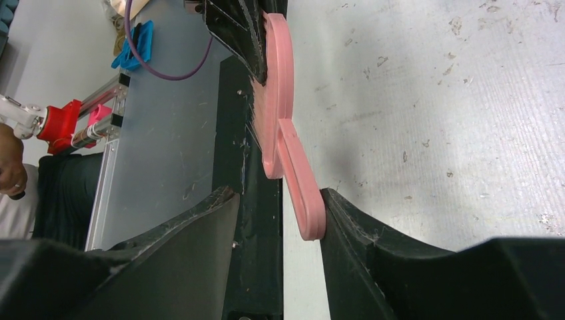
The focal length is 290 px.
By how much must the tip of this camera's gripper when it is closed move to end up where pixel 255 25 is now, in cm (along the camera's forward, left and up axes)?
(4.7, 1.4, 10.9)

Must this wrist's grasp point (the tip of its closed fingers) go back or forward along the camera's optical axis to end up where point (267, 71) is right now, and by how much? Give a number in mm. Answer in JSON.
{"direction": "forward", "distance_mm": 53}

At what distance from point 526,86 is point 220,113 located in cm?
40.5

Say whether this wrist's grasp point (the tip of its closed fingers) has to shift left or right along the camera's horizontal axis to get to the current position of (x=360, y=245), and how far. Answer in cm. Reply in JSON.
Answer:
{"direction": "right", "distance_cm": 2.4}

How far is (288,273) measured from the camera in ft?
1.132

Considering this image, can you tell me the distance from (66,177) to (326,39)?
0.892 metres

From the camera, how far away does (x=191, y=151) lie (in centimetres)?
53.0

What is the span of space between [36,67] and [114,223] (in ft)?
6.496

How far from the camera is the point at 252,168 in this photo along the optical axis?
423 millimetres

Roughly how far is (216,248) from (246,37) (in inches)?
6.32

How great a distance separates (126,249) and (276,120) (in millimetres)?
128

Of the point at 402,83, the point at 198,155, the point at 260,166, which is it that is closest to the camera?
the point at 402,83

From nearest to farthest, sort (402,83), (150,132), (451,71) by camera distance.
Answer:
1. (451,71)
2. (402,83)
3. (150,132)

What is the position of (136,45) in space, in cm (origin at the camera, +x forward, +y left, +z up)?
(79.4, 39.9, 31.7)

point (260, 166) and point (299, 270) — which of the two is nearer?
point (299, 270)

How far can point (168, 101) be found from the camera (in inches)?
24.81

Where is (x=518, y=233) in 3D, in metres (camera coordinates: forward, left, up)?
(0.228, -0.190, -0.059)

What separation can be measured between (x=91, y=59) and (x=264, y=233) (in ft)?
8.030

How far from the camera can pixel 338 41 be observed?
15.25 inches

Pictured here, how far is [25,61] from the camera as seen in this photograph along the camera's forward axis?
189.8cm

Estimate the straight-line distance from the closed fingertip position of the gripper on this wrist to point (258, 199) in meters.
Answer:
0.256

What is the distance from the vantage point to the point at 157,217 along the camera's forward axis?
54.2 cm

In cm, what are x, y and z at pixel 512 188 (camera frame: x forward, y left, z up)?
(23.8, -19.3, -2.4)

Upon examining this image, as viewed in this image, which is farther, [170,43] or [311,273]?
[170,43]

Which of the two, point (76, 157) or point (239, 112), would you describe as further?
point (76, 157)

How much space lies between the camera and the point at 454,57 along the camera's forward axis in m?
0.292

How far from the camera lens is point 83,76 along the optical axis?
2.132m
